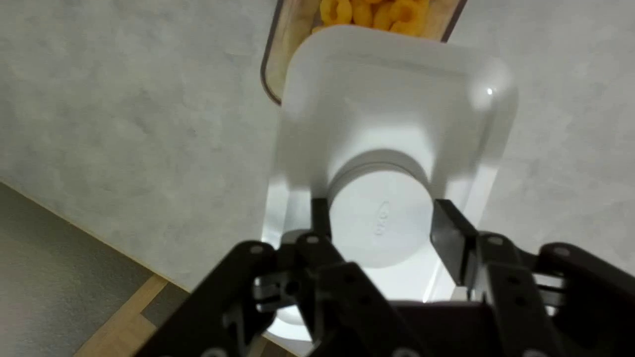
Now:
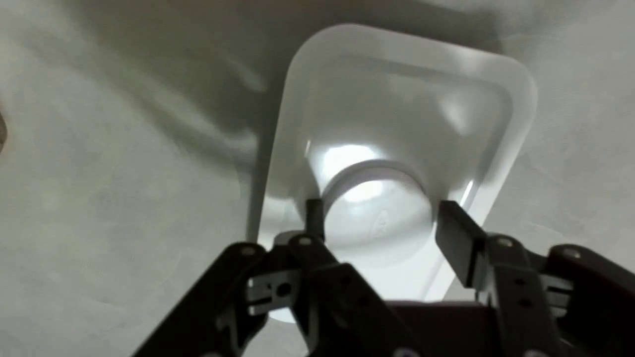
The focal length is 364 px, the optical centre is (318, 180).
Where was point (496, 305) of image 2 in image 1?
on the gripper
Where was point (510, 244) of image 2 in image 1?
on the gripper
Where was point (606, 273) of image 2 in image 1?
on the gripper
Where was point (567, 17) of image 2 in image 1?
out of view
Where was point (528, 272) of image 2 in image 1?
on the gripper
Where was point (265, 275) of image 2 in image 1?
on the gripper
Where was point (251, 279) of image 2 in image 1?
on the gripper
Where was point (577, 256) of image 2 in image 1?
on the gripper
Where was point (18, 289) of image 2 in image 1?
hidden
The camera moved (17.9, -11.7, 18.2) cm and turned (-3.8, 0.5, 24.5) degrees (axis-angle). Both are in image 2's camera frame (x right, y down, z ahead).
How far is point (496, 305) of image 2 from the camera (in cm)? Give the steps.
In image 1: it moves with the camera, so can't triangulate
Estimated depth ≈ 8.9 cm
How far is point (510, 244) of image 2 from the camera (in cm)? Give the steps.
In image 1: it moves with the camera, so can't triangulate
Estimated depth ≈ 12.2 cm
